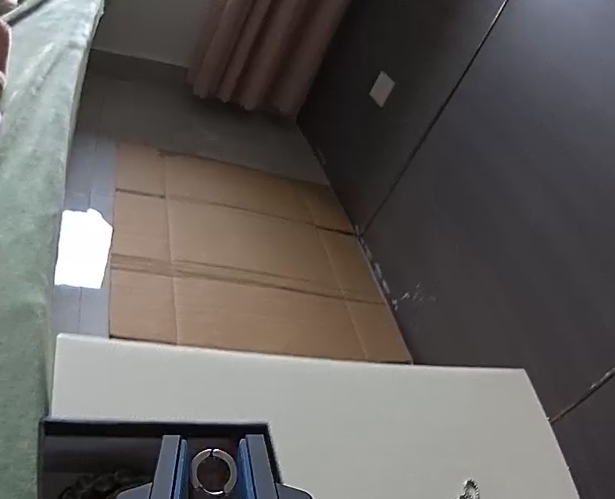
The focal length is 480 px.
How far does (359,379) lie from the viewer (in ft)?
1.127

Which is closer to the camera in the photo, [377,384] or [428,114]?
[377,384]

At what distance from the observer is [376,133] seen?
138.3 centimetres

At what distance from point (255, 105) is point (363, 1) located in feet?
1.781

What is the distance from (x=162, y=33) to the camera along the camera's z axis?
59.17 inches

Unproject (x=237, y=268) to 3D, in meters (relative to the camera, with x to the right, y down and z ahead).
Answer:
(-0.154, 0.042, 1.063)

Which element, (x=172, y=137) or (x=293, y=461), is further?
(x=172, y=137)

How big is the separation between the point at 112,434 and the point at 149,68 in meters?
1.625

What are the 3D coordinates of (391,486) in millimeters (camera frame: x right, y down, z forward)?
(61, 151, 287)

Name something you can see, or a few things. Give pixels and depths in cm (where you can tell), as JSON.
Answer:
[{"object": "open black jewelry box", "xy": [80, 447], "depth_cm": 17.0}, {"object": "silver ring", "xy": [212, 472]}, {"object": "dark wall panel", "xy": [596, 133], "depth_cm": 76.1}]

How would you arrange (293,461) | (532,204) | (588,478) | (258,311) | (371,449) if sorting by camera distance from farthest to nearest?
(258,311)
(532,204)
(588,478)
(371,449)
(293,461)

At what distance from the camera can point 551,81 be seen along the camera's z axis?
858 mm

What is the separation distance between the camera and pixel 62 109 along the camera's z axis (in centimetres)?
46.4

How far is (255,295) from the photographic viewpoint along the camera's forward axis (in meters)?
1.024

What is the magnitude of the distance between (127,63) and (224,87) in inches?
14.01

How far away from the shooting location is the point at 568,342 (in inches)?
29.82

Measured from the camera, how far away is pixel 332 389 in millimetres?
324

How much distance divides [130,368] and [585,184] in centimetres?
82.9
